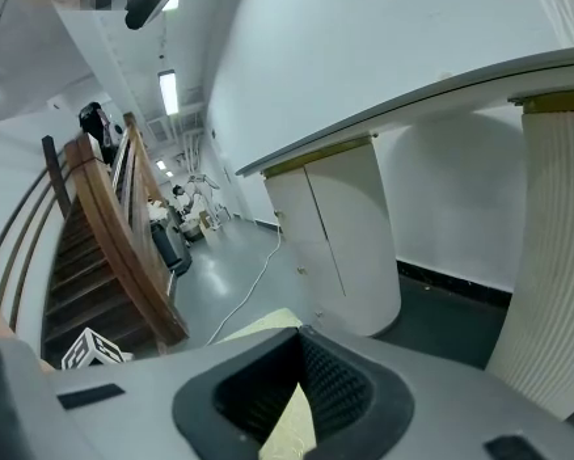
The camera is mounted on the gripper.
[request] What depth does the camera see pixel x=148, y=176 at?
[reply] about 2331 millimeters
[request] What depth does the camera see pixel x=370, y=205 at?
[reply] about 547 millimeters
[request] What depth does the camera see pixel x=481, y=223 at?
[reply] about 513 millimeters
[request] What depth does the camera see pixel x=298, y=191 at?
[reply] about 543 millimeters
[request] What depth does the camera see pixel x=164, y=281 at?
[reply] about 1563 millimeters
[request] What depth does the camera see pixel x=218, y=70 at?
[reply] about 1906 millimeters
